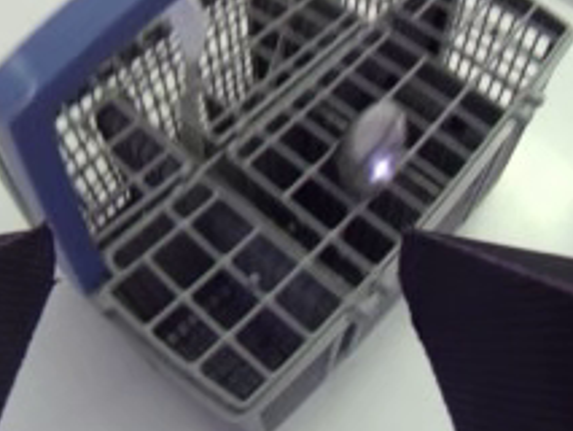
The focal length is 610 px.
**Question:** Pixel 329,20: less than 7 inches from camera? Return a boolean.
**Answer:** False

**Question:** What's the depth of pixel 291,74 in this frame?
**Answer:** It's roughly 9.1 inches from the lens.

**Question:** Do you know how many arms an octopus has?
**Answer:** An octopus has eight arms.

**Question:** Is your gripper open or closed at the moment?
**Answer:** It's open.

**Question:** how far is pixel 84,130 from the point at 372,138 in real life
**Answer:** The distance is about 4.2 inches.

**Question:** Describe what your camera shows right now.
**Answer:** A grey gridded basket with a blue handle sits on a pale surface, with a shiny metallic object and another upright item in it, and two dark gripper fingers at the edges of the view.

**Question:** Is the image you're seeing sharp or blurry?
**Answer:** It is rather blurry and low in detail.

